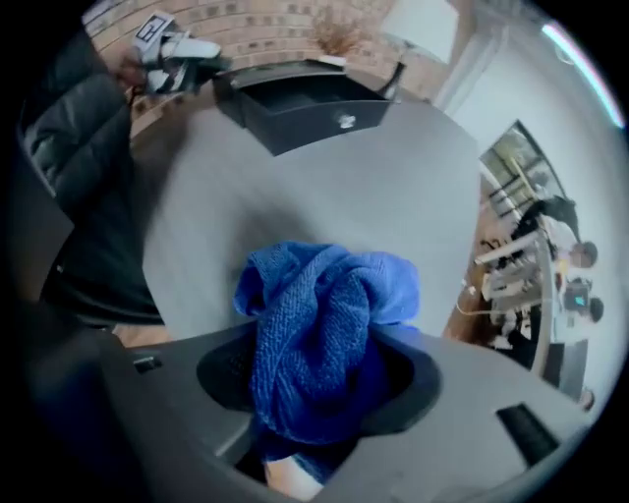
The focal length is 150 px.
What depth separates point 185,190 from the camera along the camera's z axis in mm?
150

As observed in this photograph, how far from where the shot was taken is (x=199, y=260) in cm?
12.6

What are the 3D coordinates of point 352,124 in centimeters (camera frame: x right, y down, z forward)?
(6.2, -21.2, 20.2)

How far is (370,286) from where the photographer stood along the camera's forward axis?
76 millimetres

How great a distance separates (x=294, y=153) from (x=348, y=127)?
0.11m

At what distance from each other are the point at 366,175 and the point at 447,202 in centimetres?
15.2

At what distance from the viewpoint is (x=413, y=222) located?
167 millimetres

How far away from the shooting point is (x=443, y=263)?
0.15 meters

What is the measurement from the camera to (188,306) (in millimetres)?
113

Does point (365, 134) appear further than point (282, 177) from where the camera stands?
Yes

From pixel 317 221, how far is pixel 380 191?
9.8 cm

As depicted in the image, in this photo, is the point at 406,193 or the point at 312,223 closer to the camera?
the point at 312,223

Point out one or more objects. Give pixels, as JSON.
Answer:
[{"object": "tray", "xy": [296, 113]}, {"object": "cloth", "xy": [324, 306]}]

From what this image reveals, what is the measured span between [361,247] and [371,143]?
19.4 centimetres

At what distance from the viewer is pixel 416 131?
0.27m

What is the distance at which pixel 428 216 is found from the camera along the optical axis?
0.571 ft

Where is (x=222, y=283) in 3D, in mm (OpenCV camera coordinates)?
(-87, 32, 123)

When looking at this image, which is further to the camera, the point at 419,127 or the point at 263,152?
the point at 419,127
